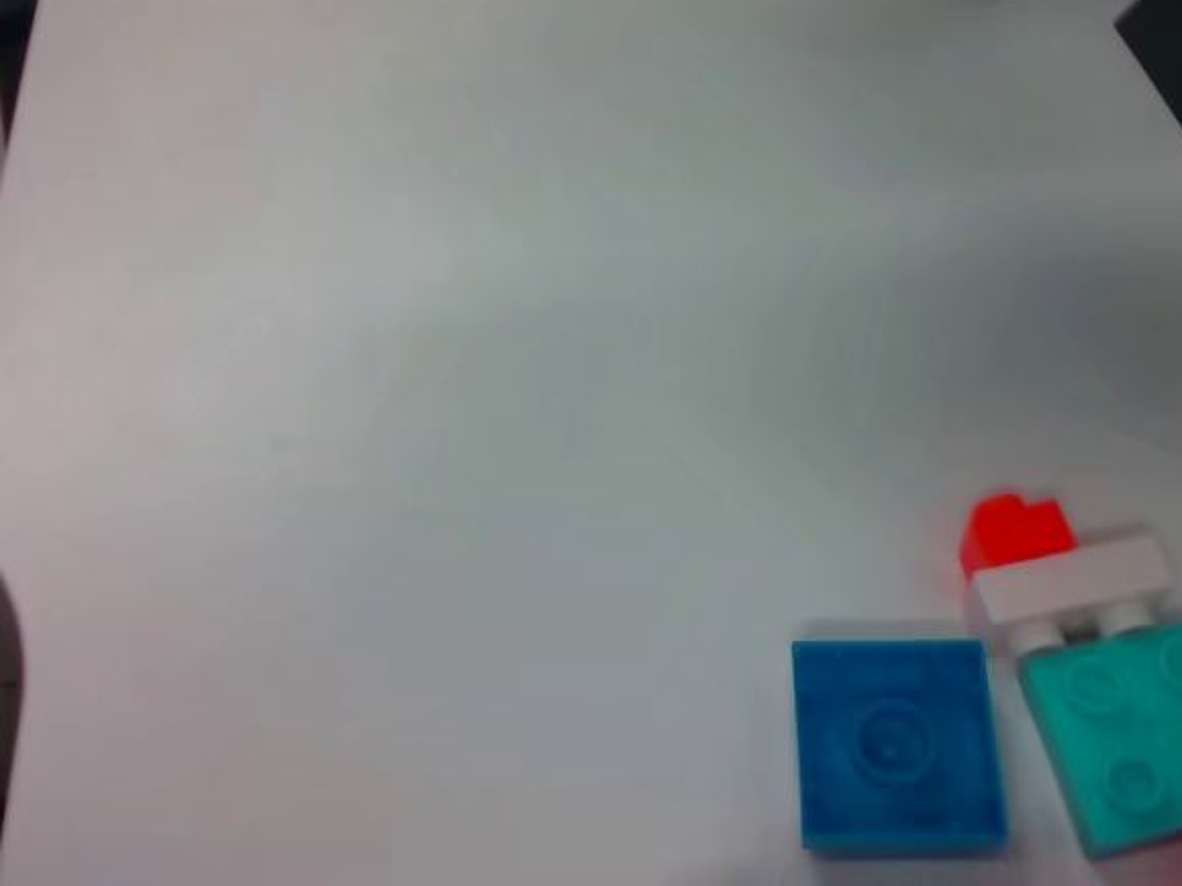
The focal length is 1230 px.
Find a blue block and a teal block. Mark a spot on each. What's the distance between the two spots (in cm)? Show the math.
Blue block: at (901, 774), depth ≈ 19.7 cm
Teal block: at (1158, 754), depth ≈ 19.7 cm
Offset in the image plane ≈ 4.1 cm
Depth offset = 19.7 − 19.7 = 0.0 cm
Total distance = √(offset in the image plane² + depth offset²) = √(4.1² + 0.0²) = 4.1 cm
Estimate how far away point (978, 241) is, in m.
0.26
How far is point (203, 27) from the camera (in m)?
0.31
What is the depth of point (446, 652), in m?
0.22
